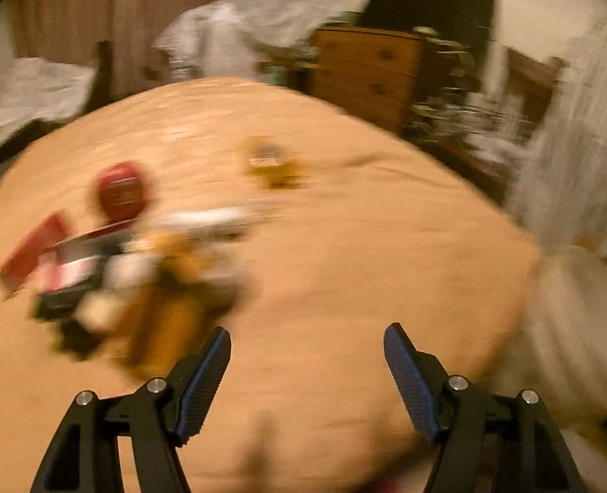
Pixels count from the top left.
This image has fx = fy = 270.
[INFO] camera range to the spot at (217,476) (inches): 4.7
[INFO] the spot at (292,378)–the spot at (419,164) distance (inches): 14.5
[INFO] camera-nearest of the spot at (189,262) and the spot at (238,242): spot at (189,262)
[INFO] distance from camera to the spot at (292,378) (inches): 6.7
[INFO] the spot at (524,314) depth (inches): 8.4
